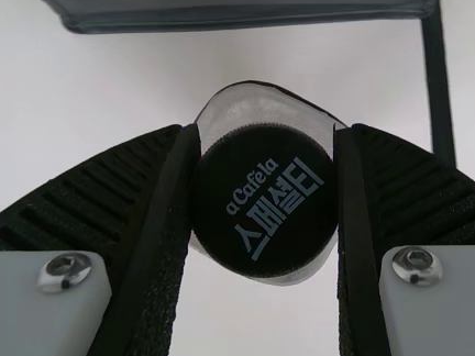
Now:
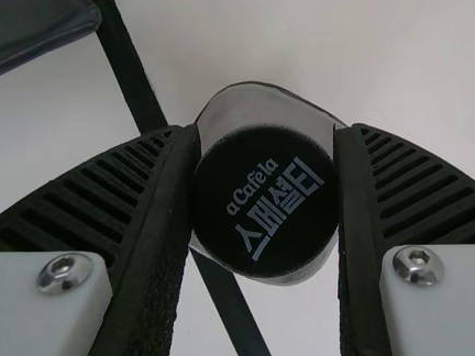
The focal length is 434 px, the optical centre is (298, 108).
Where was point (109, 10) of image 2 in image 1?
[435, 7]
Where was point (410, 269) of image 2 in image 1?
on the gripper
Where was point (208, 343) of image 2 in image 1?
hidden
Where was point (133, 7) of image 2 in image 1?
[454, 12]
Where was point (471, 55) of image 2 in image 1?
out of view
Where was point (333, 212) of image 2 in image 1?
on the gripper
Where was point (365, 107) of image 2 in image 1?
out of view
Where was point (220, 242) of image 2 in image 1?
on the gripper
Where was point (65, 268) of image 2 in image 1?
on the gripper
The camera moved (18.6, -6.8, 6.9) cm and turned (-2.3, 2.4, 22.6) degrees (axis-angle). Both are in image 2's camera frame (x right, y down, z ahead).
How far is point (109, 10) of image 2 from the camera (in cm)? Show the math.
Same point in image 1: (435, 7)
Lens distortion: small
Without the rotation = (435, 7) rotated by (2.3, -2.4, -22.6) degrees = (365, -52)
Parallax in x = 365 - 109 = 256 px
Pixels from centre = 365 - 298 = 67 px
Depth = (focal length * move right - pixels from centre * move ahead) / parallax = (434 * 18.6 - 67 * 6.9) / 256 = (8072.4 - 462.3) / 256 = 7610.1 / 256 = 29.7 cm
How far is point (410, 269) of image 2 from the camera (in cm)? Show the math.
Same point in image 1: it moves with the camera, so can't triangulate
Depth ~ 6.2 cm
